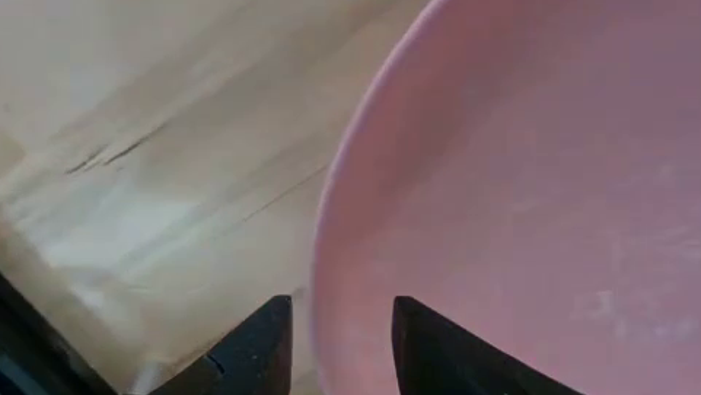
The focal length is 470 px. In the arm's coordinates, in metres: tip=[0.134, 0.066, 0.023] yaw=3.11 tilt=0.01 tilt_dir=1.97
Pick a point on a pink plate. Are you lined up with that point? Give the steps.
Pink plate: pixel (566, 188)
Where the gripper would land: (343, 279)
Gap right in the picture: about 0.064 m
Gap up in the picture: about 0.021 m
Picture right, in the arm's axes = (cos(yaw), sin(yaw)) = (cos(3.11), sin(3.11)) = (-1.000, 0.032)
Picture up, in the arm's axes = (-sin(yaw), cos(yaw)) = (-0.032, -1.000)
Move = gap right * picture right + gap up * picture up = 0.064 * (-1.000, 0.032) + 0.021 * (-0.032, -1.000) = (-0.065, -0.019) m
Goal = tip + move = (0.134, 0.066) + (-0.065, -0.019) = (0.069, 0.047) m
Distance to move = sqrt((-0.065)^2 + (-0.019)^2) = 0.068 m
Lined up (within 0.02 m)? 0.068 >= 0.02, so no
